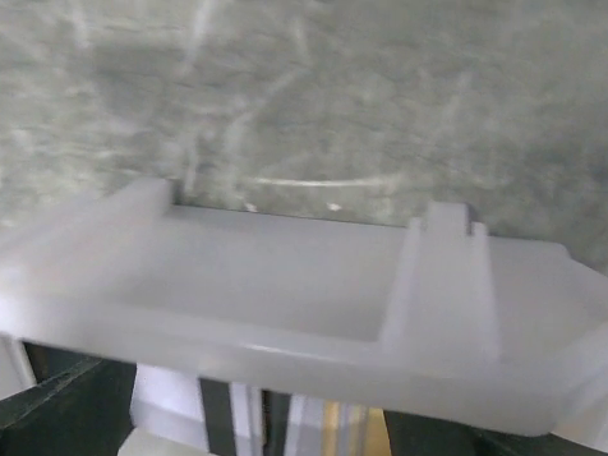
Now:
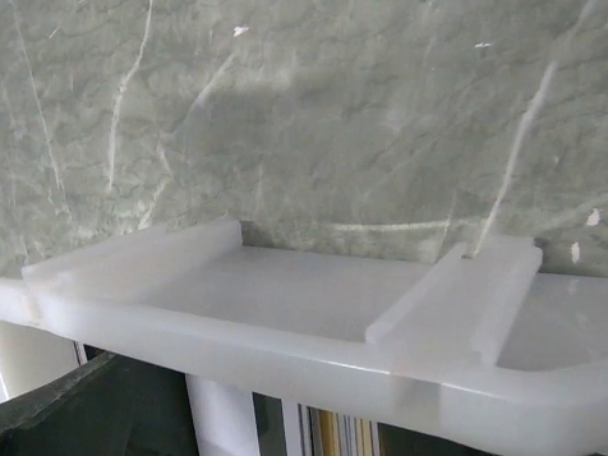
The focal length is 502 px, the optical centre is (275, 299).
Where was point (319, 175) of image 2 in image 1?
[552, 100]
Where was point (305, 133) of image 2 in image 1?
[555, 41]
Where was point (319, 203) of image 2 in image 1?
[538, 135]
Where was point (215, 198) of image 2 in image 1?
[375, 107]
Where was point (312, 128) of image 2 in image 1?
[567, 35]
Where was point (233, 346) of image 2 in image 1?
moved
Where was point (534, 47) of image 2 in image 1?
out of view
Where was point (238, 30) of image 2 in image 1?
out of view
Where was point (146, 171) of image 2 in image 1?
[262, 53]
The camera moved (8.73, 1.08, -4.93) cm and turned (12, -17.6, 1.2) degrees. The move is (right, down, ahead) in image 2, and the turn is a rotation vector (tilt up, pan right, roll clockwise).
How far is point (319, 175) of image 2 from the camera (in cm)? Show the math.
Same point in image 1: (552, 100)
Lens distortion: small
Corrected for the turn = (552, 100) rotated by (-12, 17.6, -1.2) degrees = (767, 172)
Shift in x = 767 − 319 = 448 px
Pixels from centre = 767 − 275 = 492 px
Depth = (focal length × move right − pixels from centre × move ahead) ÷ shift = (502 × 8.73 − 492 × (-4.93)) ÷ 448 = (4382.46 − (-2425.56)) ÷ 448 = 6808.02 ÷ 448 = 15.2 cm
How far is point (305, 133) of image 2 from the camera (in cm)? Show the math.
Same point in image 1: (555, 41)
Lens distortion: small
Corrected for the turn = (555, 41) rotated by (-12, 17.6, -1.2) degrees = (758, 109)
Shift in x = 758 − 305 = 453 px
Pixels from centre = 758 − 275 = 483 px
Depth = (focal length × move right − pixels from centre × move ahead) ÷ shift = (502 × 8.73 − 483 × (-4.93)) ÷ 453 = (4382.46 − (-2381.19)) ÷ 453 = 6763.65 ÷ 453 = 14.9 cm
